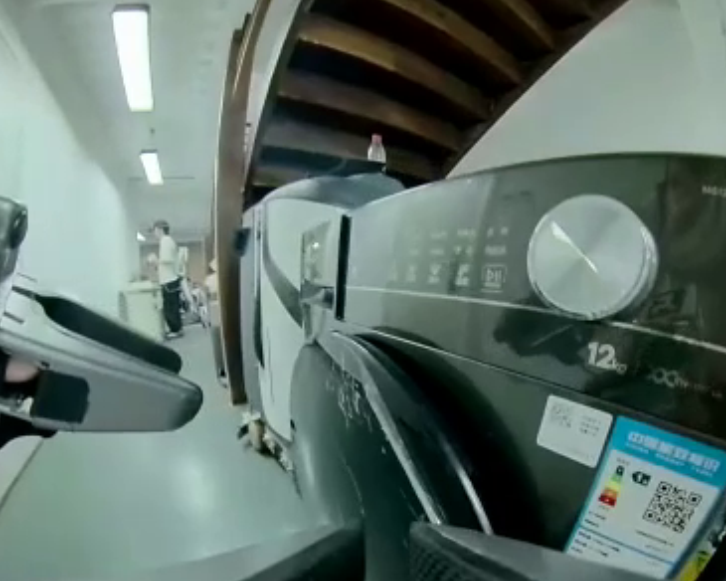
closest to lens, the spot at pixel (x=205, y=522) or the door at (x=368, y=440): the door at (x=368, y=440)
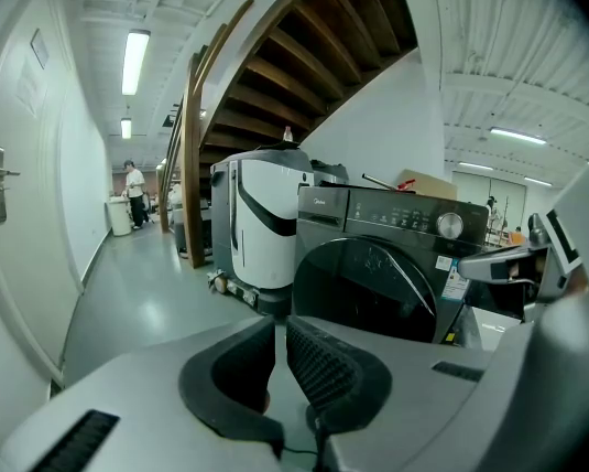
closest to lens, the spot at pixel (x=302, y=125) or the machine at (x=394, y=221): the machine at (x=394, y=221)
